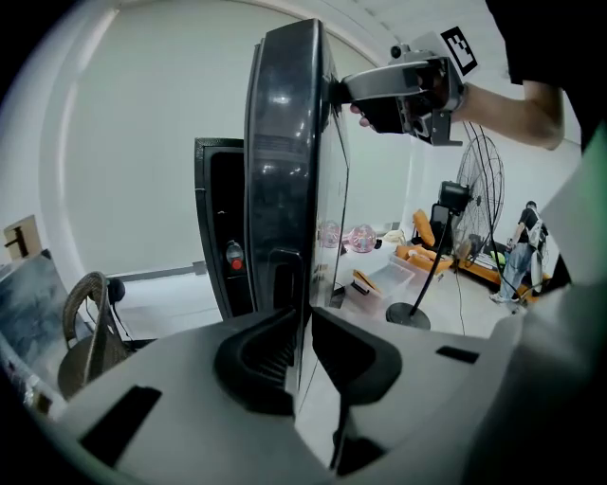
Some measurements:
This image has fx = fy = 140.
(1) The fridge door at (284, 170) is it farther from camera than pixel (397, 230)? (yes/no)
Solution: no
(2) Please identify which of pixel (211, 176) and pixel (284, 219) is nearest the camera. Use a full sentence.
Solution: Comparing how far pixel (211, 176) and pixel (284, 219) are from the camera, the nearer is pixel (284, 219).
(3) Can you tell if pixel (303, 181) is more than 50 mm away from the camera? (yes/no)
Solution: yes
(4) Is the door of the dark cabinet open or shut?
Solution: The door is open, swung out from the cabinet.
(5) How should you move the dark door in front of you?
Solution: Grip its edge and swing it gently.
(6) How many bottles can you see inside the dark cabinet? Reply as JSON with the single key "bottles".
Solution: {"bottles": 1}
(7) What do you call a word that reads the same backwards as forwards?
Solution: A palindrome
